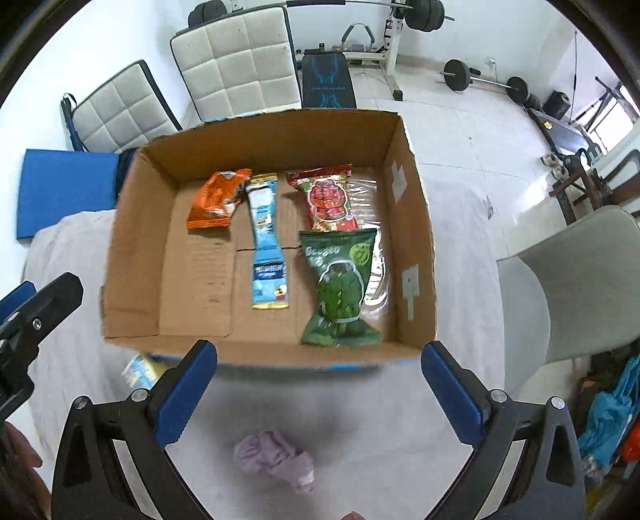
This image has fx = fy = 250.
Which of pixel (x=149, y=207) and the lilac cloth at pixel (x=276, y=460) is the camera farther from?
Checking pixel (x=149, y=207) against the lilac cloth at pixel (x=276, y=460), the farther from the camera turns out to be pixel (x=149, y=207).
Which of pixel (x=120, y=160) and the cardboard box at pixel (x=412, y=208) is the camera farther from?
Checking pixel (x=120, y=160) against the cardboard box at pixel (x=412, y=208), the farther from the camera turns out to be pixel (x=120, y=160).
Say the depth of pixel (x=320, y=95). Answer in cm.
The camera sees pixel (x=320, y=95) at a depth of 108.9 cm.
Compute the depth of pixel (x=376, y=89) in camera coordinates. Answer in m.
In this image, the depth of pixel (x=376, y=89) is roughly 1.309 m.
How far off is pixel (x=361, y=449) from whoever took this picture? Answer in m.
Relative to the camera, pixel (x=361, y=449) sits at a depth of 0.245 m.
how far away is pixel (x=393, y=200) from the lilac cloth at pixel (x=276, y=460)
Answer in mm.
Taking depth into account, the lilac cloth at pixel (x=276, y=460) and pixel (x=393, y=200) are 336 mm apart.
